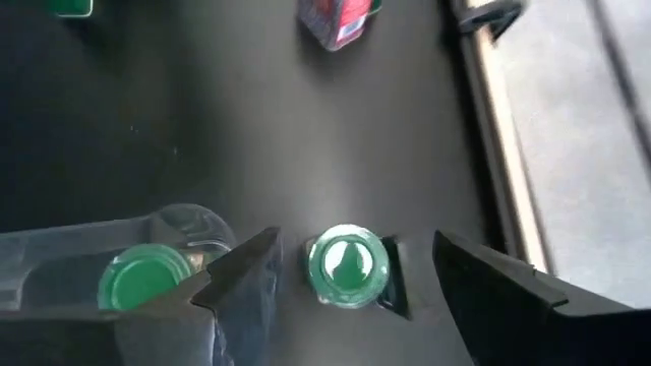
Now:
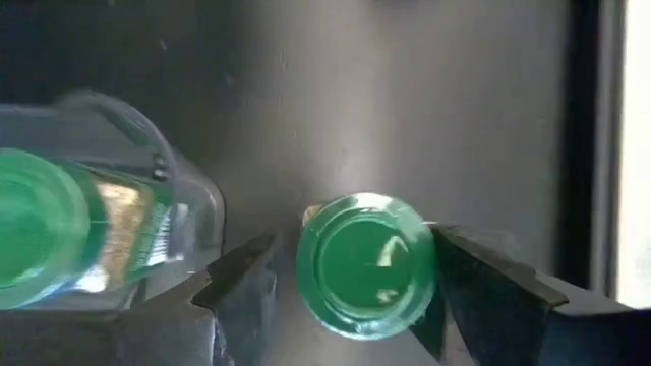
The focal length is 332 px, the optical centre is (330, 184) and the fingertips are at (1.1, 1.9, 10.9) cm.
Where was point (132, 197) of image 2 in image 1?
[201, 259]
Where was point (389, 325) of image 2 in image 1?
[366, 296]
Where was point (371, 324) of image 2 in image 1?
[356, 296]
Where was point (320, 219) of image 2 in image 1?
[316, 247]
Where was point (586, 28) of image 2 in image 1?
[465, 83]
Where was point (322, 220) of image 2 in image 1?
[318, 248]
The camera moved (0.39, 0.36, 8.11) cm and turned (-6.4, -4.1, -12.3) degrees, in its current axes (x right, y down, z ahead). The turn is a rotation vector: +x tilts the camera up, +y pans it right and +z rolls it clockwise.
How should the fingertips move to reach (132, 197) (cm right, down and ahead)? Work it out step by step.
In image 1: (201, 259)
Lens distortion: small
Corrected for the turn = (201, 259) rotated by (6.4, 4.1, 12.3) degrees = (221, 194)
Disparity in x = 221 − 132 = 89 px
Pixels from centre = 221 − 330 = -109 px
Depth = (focal length × move right − pixels from centre × move ahead) ÷ disparity = (332 × 0.39 − (-109) × 8.11) ÷ 89 = (129.48 − (-883.99)) ÷ 89 = 1013.47 ÷ 89 = 11.4 cm
Right of the camera = (x − centre x) × depth ÷ focal length = (132 − 330) × 11.4 ÷ 332 = -6.8 cm
Down from the camera = (y − centre y) × depth ÷ focal length = (197 − 184) × 11.4 ÷ 332 = 0.4 cm
Offset = (right, down, depth) − fingertips = (-6.8, 0.4, 11.4) − (1.1, 1.9, 10.9) = (-7.9, -1.5, 0.5) cm
Between the fingers? no
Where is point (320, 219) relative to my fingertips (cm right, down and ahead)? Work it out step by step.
In image 1: (316, 247)
Lens distortion: small
Corrected for the turn = (316, 247) rotated by (6.4, 4.1, 12.3) degrees = (331, 208)
Disparity in x = 331 − 320 = 11 px
Pixels from centre = 331 − 330 = 1 px
Depth = (focal length × move right − pixels from centre × move ahead) ÷ disparity = (332 × 0.39 − 1 × 8.11) ÷ 11 = (129.48 − 8.11) ÷ 11 = 121.37 ÷ 11 = 11.0 cm
Right of the camera = (x − centre x) × depth ÷ focal length = (320 − 330) × 11.0 ÷ 332 = -0.3 cm
Down from the camera = (y − centre y) × depth ÷ focal length = (219 − 184) × 11.0 ÷ 332 = 1.2 cm
Offset = (right, down, depth) − fingertips = (-0.3, 1.2, 11.0) − (1.1, 1.9, 10.9) = (-1.4, -0.7, 0.1) cm
Between the fingers? yes
